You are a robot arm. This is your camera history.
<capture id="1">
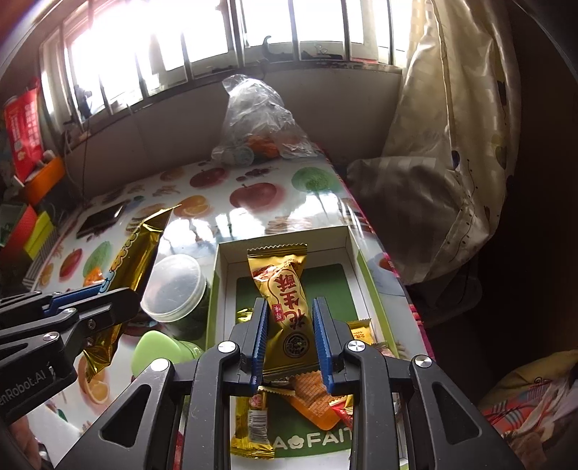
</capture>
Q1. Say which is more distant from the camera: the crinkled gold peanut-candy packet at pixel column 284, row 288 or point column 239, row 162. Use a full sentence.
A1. As for the crinkled gold peanut-candy packet at pixel column 284, row 288 and point column 239, row 162, the farther away is point column 239, row 162.

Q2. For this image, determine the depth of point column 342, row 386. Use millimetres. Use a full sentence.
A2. From the lens, point column 342, row 386 is about 65 mm away.

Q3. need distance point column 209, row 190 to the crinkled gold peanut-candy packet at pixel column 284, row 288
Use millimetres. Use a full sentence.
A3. The segment joining point column 209, row 190 and the crinkled gold peanut-candy packet at pixel column 284, row 288 has a length of 350 mm.

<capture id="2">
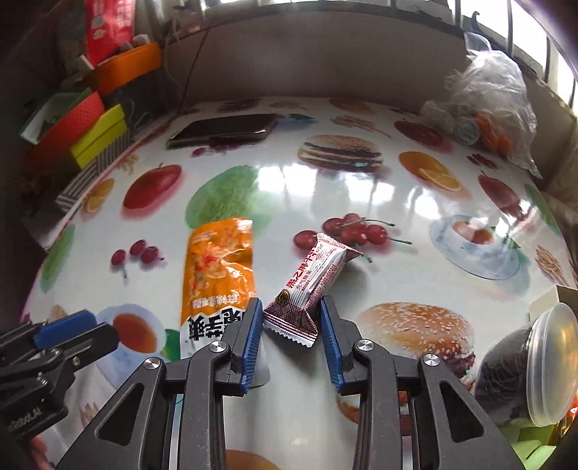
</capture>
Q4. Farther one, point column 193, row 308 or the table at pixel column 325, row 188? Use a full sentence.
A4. Of point column 193, row 308 and the table at pixel column 325, row 188, the one with the larger depth is the table at pixel column 325, row 188.

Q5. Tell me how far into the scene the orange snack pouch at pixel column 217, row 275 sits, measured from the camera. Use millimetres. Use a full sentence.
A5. The orange snack pouch at pixel column 217, row 275 sits 138 mm from the camera.

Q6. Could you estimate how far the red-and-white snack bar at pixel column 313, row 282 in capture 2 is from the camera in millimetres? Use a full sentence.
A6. The distance between the lens and the red-and-white snack bar at pixel column 313, row 282 in capture 2 is 117 mm.

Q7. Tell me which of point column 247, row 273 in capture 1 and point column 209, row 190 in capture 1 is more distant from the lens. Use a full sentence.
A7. When point column 247, row 273 in capture 1 and point column 209, row 190 in capture 1 are compared by camera distance, the farther is point column 209, row 190 in capture 1.

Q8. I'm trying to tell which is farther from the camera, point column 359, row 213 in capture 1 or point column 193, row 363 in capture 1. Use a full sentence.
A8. Checking point column 359, row 213 in capture 1 against point column 193, row 363 in capture 1, the farther from the camera turns out to be point column 359, row 213 in capture 1.

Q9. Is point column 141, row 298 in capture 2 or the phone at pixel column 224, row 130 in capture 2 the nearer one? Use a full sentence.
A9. Between the phone at pixel column 224, row 130 in capture 2 and point column 141, row 298 in capture 2, the nearer to the camera turns out to be point column 141, row 298 in capture 2.

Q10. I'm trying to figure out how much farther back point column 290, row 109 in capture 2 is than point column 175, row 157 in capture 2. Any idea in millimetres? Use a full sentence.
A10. Point column 290, row 109 in capture 2 is farther from the camera than point column 175, row 157 in capture 2 by 64 mm.

